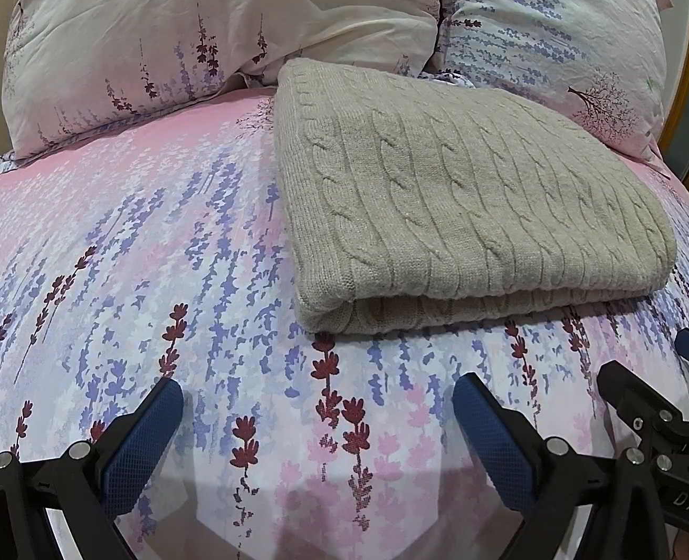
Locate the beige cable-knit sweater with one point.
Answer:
[468, 208]

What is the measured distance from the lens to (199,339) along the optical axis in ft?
0.40

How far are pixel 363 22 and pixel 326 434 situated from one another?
0.31m

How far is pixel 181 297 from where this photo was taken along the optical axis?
13.4 cm

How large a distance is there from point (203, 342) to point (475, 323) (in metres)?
0.11

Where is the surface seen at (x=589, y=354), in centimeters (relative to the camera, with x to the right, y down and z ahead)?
(12.1, 3.5, 12.4)

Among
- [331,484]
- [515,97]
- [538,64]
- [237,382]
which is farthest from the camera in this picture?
[538,64]

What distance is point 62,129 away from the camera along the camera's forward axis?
223 mm

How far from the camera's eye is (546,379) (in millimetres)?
116

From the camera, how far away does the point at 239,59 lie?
23.8 cm

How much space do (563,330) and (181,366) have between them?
17.3 cm

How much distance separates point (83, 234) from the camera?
0.513 feet

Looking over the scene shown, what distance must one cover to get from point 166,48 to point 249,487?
32.4 cm

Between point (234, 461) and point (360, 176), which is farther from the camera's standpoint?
point (360, 176)

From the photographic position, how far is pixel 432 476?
0.297ft

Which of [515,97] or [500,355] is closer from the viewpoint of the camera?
[500,355]

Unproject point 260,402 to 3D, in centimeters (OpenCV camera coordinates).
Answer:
(-2.9, 4.2, 10.5)

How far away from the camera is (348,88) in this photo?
0.15m
